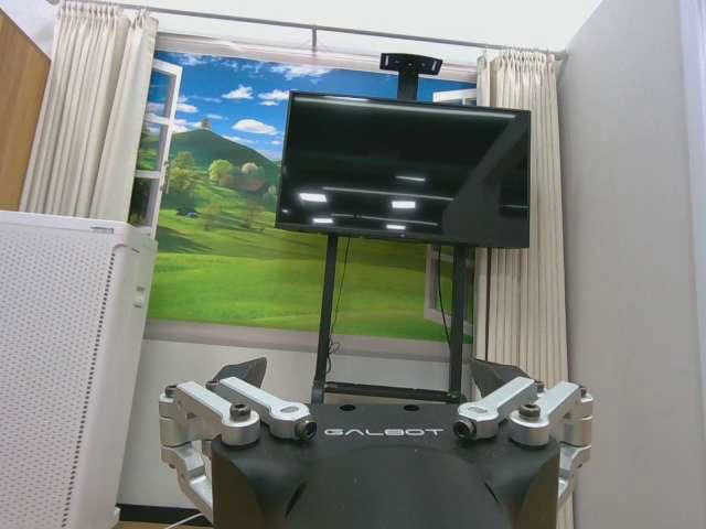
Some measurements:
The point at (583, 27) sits 185 centimeters from the camera.
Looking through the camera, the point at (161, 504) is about 166 centimeters away.
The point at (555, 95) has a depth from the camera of 189 centimeters.
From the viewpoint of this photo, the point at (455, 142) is 168 centimeters away.
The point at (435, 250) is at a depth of 187 centimeters.
